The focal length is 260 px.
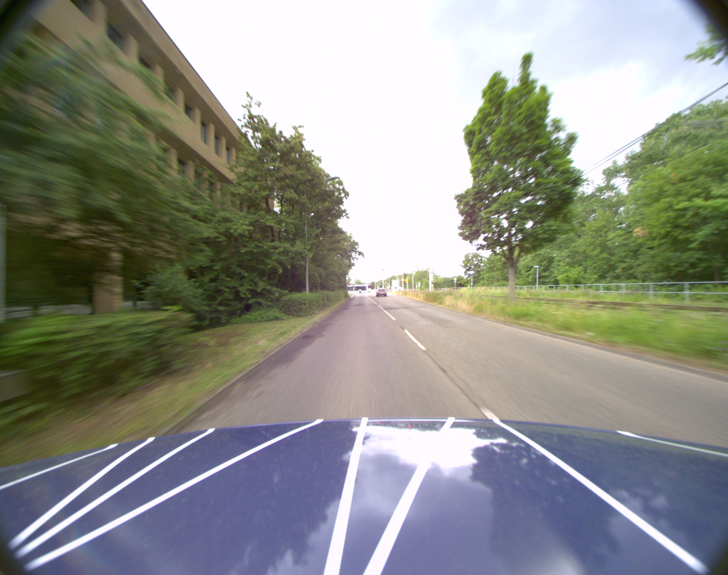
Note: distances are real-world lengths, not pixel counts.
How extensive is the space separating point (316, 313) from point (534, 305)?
11834mm

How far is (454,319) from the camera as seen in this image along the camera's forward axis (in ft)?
39.9

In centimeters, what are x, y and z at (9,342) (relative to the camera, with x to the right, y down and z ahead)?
(-410, 60, 295)

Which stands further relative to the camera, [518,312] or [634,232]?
[634,232]

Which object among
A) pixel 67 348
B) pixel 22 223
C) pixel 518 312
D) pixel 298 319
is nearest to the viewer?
pixel 67 348

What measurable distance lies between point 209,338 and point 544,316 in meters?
12.2

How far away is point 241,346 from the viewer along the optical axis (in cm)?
736

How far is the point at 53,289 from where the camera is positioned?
536 centimetres

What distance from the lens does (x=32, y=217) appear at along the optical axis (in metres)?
3.81

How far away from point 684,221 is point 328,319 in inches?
930

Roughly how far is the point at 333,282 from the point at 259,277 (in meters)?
12.0

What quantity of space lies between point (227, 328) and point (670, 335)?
1513 centimetres

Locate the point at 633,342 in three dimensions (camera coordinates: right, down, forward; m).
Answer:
(5.71, 1.10, 5.45)

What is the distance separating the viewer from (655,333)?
17.7 ft

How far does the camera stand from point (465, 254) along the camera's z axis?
69.2m

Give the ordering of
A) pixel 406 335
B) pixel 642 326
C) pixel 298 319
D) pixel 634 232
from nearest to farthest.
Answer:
pixel 642 326, pixel 406 335, pixel 298 319, pixel 634 232

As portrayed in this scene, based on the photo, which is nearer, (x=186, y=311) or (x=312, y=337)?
(x=312, y=337)

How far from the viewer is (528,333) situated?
7980 millimetres

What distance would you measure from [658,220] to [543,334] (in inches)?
748

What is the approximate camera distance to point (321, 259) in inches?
844

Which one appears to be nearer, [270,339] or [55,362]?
[55,362]

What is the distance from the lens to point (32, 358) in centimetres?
274

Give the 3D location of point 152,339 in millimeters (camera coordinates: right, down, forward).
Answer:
(-3172, 734, 3804)
